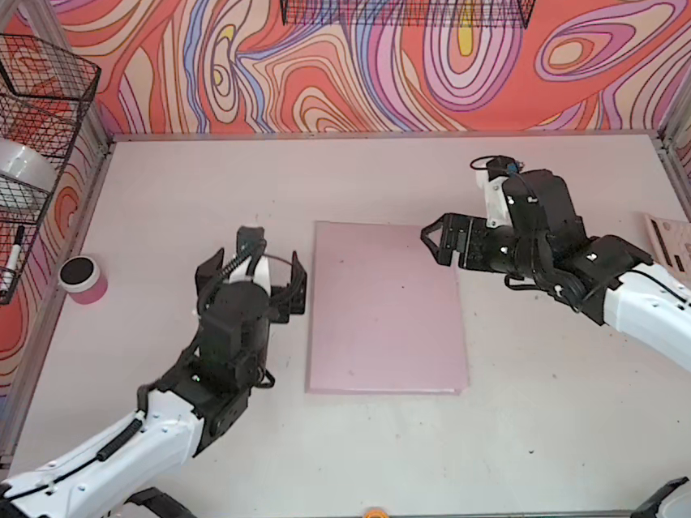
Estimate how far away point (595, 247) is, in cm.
61.2
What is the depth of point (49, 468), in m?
0.474
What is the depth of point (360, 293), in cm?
98.5
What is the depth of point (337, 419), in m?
0.869
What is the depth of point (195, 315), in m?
0.618
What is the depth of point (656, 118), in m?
1.277
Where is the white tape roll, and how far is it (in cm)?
(2, 156), 76.5 cm
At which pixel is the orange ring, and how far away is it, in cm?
(373, 513), 77.9 cm
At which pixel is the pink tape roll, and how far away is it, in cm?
(79, 275), 95.6 cm
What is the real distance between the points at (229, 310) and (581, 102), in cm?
91.5
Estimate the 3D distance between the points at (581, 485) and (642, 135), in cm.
75.8
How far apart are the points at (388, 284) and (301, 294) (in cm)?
24.7
